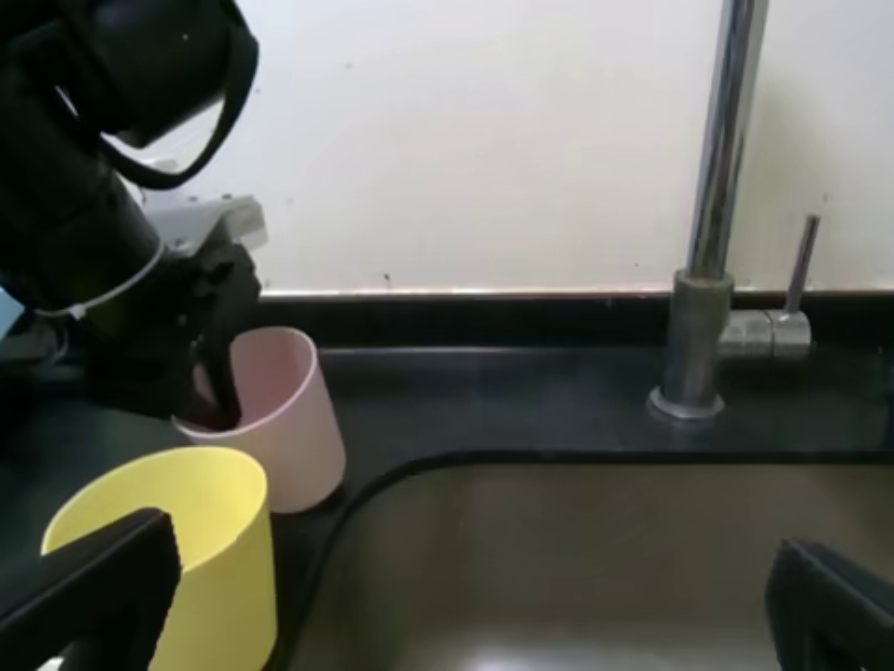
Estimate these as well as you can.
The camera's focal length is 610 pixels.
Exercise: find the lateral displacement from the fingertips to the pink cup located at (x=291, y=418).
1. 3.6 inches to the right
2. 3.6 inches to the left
2. 3.6 inches to the left
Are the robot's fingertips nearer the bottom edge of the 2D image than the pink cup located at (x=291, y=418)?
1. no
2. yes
2. yes
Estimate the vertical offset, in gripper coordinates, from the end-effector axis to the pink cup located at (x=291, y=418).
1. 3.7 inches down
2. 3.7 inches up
1. 3.7 inches down
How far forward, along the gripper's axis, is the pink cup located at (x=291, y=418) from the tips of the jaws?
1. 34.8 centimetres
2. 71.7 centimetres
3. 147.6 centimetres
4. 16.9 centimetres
4. 16.9 centimetres
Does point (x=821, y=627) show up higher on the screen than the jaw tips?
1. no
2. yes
1. no
